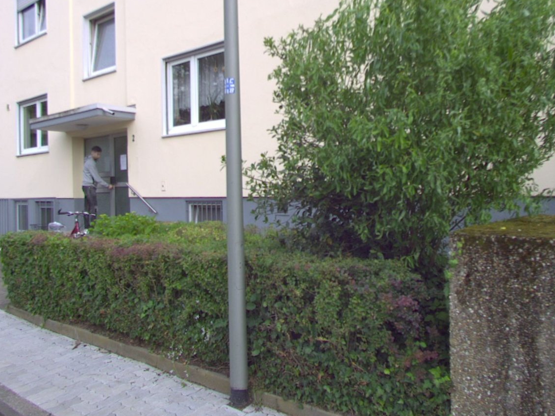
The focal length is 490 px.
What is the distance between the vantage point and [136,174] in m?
9.16

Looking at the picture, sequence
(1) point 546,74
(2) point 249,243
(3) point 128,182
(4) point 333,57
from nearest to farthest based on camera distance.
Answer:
1. (1) point 546,74
2. (4) point 333,57
3. (2) point 249,243
4. (3) point 128,182

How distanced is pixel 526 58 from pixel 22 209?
12738mm

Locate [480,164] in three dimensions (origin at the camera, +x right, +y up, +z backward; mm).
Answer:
(1099, 227, -2639)

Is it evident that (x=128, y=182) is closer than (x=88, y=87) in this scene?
Yes

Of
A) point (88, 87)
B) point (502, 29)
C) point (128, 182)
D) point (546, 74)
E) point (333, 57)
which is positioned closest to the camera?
point (502, 29)

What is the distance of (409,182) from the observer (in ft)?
8.97

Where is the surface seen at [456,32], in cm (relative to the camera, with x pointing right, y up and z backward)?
(101, 96, -271)

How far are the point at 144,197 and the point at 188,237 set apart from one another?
4.12 metres

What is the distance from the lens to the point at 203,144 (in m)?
7.88

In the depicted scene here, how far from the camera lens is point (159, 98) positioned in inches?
340

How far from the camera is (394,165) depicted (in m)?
2.83

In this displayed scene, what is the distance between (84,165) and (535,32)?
900 centimetres

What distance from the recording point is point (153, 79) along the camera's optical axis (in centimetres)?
870

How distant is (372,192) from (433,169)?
0.39 m

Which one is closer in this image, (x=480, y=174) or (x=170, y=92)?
(x=480, y=174)

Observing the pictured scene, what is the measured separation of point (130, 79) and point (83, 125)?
56.4 inches

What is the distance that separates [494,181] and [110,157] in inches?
352

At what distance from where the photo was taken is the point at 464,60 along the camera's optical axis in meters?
2.64

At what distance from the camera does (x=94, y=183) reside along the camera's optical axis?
32.9ft

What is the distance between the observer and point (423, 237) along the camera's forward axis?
305 cm

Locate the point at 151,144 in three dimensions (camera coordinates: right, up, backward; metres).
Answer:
(-2.27, 1.11, -8.82)

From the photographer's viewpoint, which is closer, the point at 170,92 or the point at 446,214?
the point at 446,214
